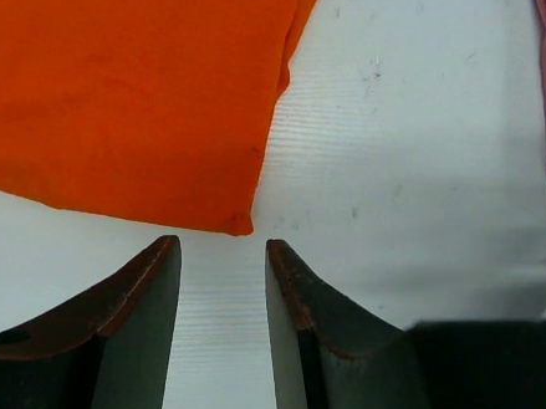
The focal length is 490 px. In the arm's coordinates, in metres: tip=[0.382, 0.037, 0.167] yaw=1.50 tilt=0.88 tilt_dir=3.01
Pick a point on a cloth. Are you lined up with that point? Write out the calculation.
Cloth: at (77, 49)
Where the gripper would land if it went straight down: (215, 220)
Gap right in the image ~ -0.078 m
Gap up in the image ~ 0.097 m
Image right, in the arm's axes = (cos(yaw), sin(yaw)) = (cos(1.50), sin(1.50)) = (0.071, 0.997)
Image up, in the arm's axes = (-sin(yaw), cos(yaw)) = (-0.997, 0.071)
Move = gap right * image right + gap up * image up = -0.078 * (0.071, 0.997) + 0.097 * (-0.997, 0.071) = (-0.102, -0.071) m
Goal = tip + move = (0.382, 0.037) + (-0.102, -0.071) = (0.280, -0.034) m
Length of the move = sqrt((-0.102)**2 + (-0.071)**2) = 0.124 m
Lined up (within 0.02 m)? 0.124 >= 0.02, so no
